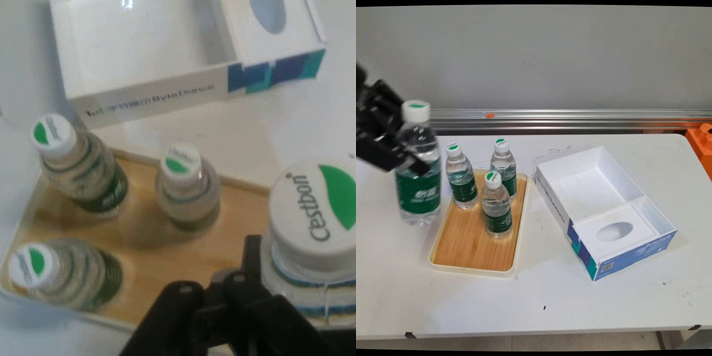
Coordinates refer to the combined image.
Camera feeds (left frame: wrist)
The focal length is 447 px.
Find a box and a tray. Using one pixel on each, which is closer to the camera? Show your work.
Box: pixel (185, 53), depth ≈ 59.9 cm
Tray: pixel (229, 223), depth ≈ 53.2 cm
Compare the depths: 53.2 < 59.9
Closer: tray
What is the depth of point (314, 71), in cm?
57.7
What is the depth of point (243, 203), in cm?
54.1
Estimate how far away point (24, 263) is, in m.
0.33
